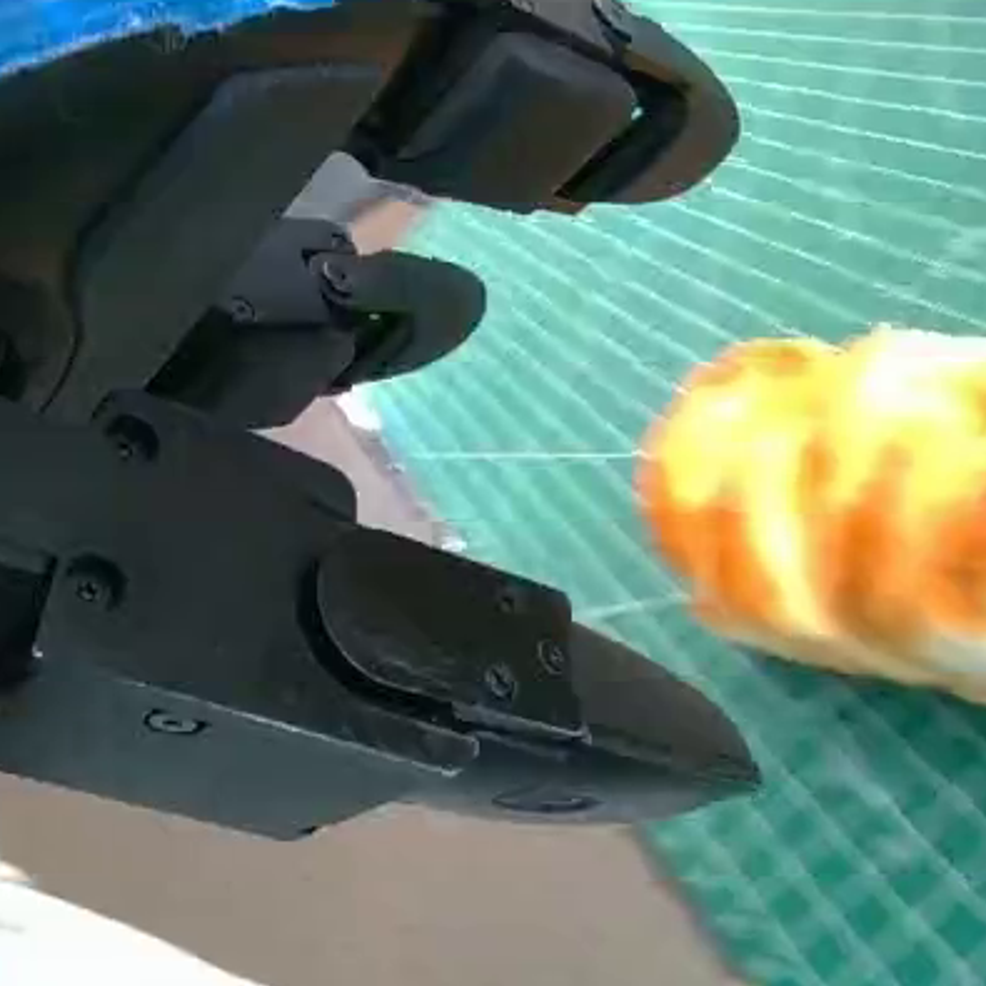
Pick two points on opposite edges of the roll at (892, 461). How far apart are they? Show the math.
Actual size ~ 5.9 cm
Endpoints: (892, 328), (892, 680)
Size in the image = 680 - 328 = 352 px
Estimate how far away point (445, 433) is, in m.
0.340
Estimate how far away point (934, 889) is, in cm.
15.6
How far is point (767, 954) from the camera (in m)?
0.169
